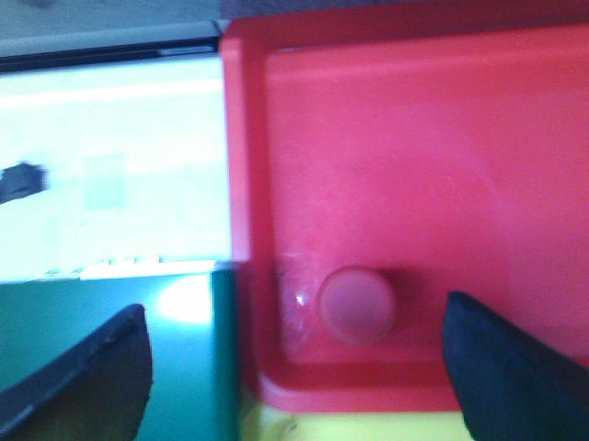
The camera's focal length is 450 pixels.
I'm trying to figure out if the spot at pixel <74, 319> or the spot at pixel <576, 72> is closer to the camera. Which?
The spot at pixel <74, 319>, I think.
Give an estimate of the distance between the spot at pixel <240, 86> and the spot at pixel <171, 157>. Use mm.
approx 72 millimeters
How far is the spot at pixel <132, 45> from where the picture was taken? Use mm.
The depth is 327 millimeters.
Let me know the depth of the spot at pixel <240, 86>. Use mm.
It's roughly 289 millimeters from the lens.
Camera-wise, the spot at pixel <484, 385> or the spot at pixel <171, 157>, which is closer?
The spot at pixel <484, 385> sits closer.
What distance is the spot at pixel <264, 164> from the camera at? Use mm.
Roughly 301 millimeters.
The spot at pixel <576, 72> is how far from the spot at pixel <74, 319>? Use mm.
About 337 millimeters.
